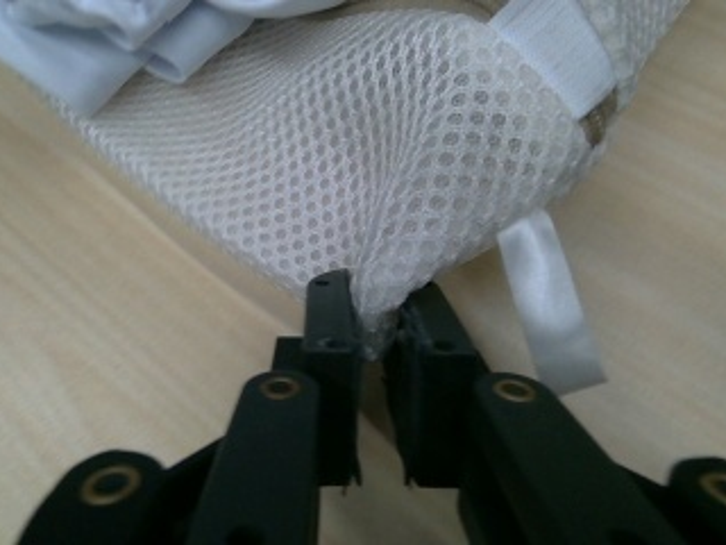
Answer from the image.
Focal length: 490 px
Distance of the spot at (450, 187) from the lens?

Approx. 3.4 inches

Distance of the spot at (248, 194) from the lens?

Approx. 4.1 inches

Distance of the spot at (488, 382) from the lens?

Approx. 2.8 inches

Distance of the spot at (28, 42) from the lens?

Approx. 4.5 inches

